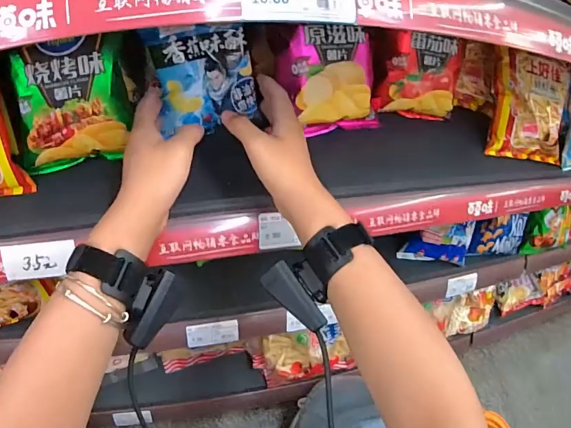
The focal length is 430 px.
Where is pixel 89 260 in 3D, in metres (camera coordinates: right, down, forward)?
(-0.137, 0.033, 0.273)

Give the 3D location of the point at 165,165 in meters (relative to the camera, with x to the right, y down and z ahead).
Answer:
(-0.092, -0.038, 0.319)

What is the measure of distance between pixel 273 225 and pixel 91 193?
0.699ft

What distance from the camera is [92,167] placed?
442 mm

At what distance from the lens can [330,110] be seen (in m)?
0.504

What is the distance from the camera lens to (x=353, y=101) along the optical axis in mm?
510

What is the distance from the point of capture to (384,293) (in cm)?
31.1

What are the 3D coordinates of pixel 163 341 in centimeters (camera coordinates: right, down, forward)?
(-17.9, 19.2, 59.8)

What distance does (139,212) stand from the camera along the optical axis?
30.3 centimetres

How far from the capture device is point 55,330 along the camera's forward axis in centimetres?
24.2

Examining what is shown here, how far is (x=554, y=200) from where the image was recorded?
596 millimetres

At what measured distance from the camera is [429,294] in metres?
0.891

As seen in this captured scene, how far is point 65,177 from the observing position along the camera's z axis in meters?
0.436
